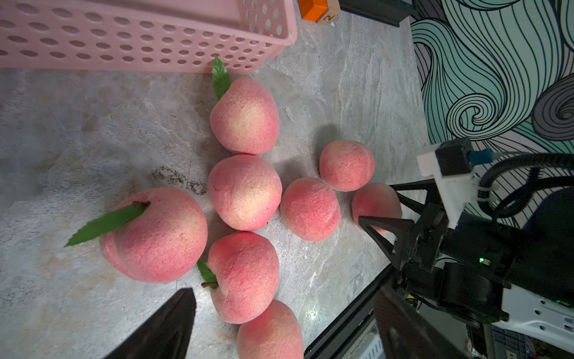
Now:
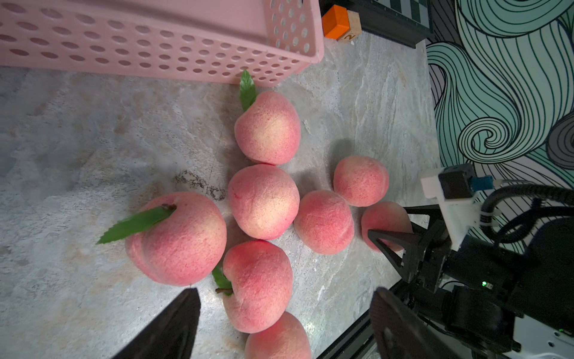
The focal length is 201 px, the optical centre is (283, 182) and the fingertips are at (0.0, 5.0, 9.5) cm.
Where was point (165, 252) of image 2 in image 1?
[139, 250]
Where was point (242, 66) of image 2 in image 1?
[212, 54]
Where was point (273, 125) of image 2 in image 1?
[248, 112]
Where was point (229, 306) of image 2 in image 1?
[216, 299]
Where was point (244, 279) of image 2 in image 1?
[227, 271]
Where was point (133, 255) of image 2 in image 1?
[108, 255]
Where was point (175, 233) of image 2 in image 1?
[148, 230]
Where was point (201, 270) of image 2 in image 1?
[180, 266]
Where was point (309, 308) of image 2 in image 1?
[301, 295]
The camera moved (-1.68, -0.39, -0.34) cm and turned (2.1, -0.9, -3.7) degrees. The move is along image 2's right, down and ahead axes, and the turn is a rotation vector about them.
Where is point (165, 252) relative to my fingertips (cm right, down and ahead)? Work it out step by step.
Match in image 1: (139, 250)
Lens distortion: small
With the camera's turn undone = (139, 250) rotated by (-2.1, 0.9, 3.7) degrees = (138, 248)
Shift in x = 138 - 165 = -27 px
Pixels from centre = 138 - 283 = -145 px
Depth = (focal length * move right - pixels from centre * move ahead) / shift = (201 * (-1.68) - (-145) * (-0.34)) / (-27) = (-337.68 - 49.3) / (-27) = -386.98 / (-27) = 14.3 cm
Right of the camera ≈ -8.4 cm
Down from the camera ≈ 4.6 cm
Offset = (right, down, depth) - fingertips = (-8.4, 4.6, 14.3) - (0.0, 5.0, 9.5) = (-8.4, -0.4, 4.8) cm
Would the fingertips close on that exact spot? no
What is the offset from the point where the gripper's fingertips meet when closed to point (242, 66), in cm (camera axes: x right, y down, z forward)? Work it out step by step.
Match in image 1: (212, 54)
Lens distortion: small
With the camera's turn undone = (212, 54) rotated by (-2.1, 0.9, 3.7) degrees = (225, 61)
Shift in x = 225 - 242 = -17 px
Pixels from centre = 225 - 283 = -58 px
Depth = (focal length * move right - pixels from centre * move ahead) / shift = (201 * (-1.68) - (-58) * (-0.34)) / (-17) = (-337.68 - 19.72) / (-17) = -357.4 / (-17) = 21.0 cm
Right of the camera ≈ -4.3 cm
Down from the camera ≈ -11.2 cm
Offset = (right, down, depth) - fingertips = (-4.3, -11.2, 21.0) - (0.0, 5.0, 9.5) = (-4.3, -16.2, 11.5) cm
Would the fingertips close on that exact spot? no
